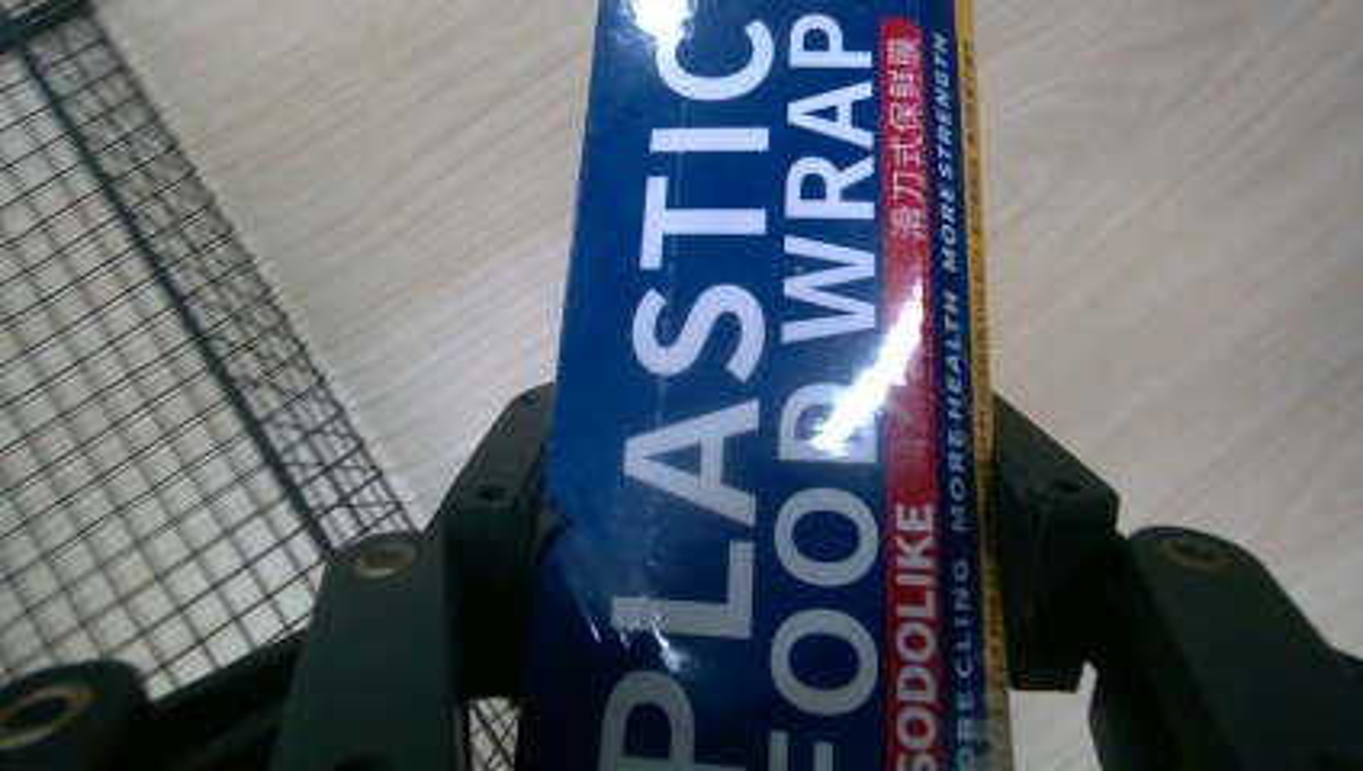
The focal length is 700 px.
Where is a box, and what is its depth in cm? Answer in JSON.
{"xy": [763, 631], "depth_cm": 6.9}
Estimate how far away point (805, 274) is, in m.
0.079
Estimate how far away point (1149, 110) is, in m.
0.278
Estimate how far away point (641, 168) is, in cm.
8.3
